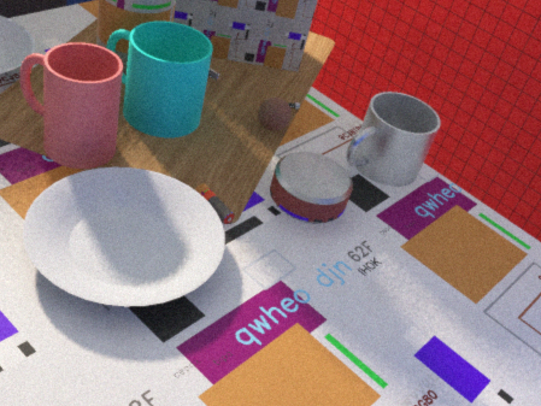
Find the depth of the can @ (311, 187). Use m. A rough figure will do.
0.72
Is the distance from the camera to pixel (264, 28) smaller than the distance from the camera to the battery @ (216, 204)?
No.
Next, the distance between the can @ (311, 187) and pixel (77, 52). Use m. A rough figure will do.
0.27
Which is closer to where the photo was taken from, pixel (393, 119) or pixel (286, 168)?
pixel (286, 168)
Is the gap between the camera and the mug @ (390, 145) smaller than 0.38 m?
No.
please estimate depth for pixel (184, 252)
Use m. A rough figure will do.
0.65
From this vantage point, how far off is pixel (199, 337), in m? A rough figure will do.
0.59
Find out if pixel (77, 52) is farther than 1 m from the camera
No.
